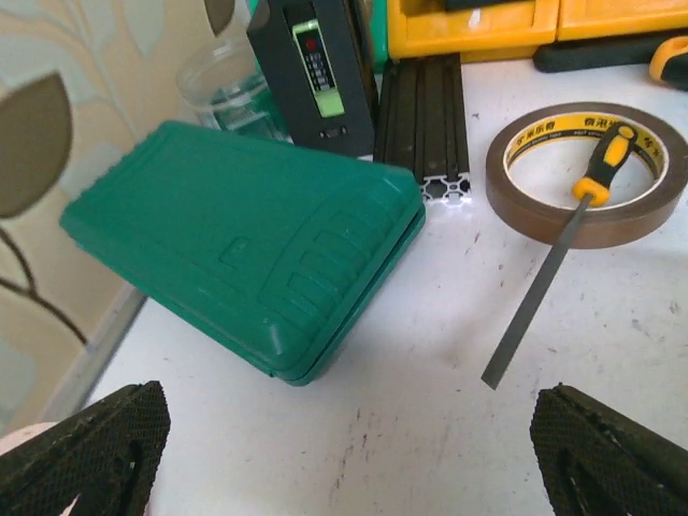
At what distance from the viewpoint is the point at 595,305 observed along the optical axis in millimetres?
195

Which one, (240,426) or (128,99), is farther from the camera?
(128,99)

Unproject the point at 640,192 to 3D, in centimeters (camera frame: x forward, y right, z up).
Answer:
(22.6, 15.8, 3.8)

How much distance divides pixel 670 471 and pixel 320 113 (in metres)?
0.264

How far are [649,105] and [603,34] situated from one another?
0.197 ft

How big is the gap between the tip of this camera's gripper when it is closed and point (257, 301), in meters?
0.104

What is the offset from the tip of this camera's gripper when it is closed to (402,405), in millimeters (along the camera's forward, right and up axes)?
(94, 23, -31)

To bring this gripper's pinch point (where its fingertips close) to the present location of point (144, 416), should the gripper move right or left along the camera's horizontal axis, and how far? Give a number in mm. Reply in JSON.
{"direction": "left", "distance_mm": 43}

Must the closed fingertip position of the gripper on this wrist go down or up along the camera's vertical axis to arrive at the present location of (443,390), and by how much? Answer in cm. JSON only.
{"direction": "down", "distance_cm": 2.4}

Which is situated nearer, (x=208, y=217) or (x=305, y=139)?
(x=208, y=217)

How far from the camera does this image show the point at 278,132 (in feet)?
1.081

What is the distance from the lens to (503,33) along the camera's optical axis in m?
0.298

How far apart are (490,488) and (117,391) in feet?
0.466

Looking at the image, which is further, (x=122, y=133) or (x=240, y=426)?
(x=122, y=133)

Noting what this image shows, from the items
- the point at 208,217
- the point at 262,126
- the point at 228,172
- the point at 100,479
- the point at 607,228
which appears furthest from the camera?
the point at 262,126

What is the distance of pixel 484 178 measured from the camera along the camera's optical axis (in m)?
0.260

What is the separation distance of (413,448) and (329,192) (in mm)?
128

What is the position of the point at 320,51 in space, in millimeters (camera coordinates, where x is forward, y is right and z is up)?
(245, -18, 125)

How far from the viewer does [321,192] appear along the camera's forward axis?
0.221 m

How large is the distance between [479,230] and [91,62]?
12.24 inches

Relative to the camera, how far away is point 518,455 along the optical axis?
16.6 cm

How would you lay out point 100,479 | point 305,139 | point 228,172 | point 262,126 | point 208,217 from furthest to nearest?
point 262,126 > point 305,139 > point 228,172 > point 208,217 > point 100,479

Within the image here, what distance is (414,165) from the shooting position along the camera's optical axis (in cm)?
26.1

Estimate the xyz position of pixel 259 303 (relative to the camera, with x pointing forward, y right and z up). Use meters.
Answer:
(0.188, -0.041, -0.018)

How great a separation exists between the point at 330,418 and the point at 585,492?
130 millimetres

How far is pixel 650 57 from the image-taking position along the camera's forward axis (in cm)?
27.9

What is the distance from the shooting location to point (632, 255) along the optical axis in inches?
8.06
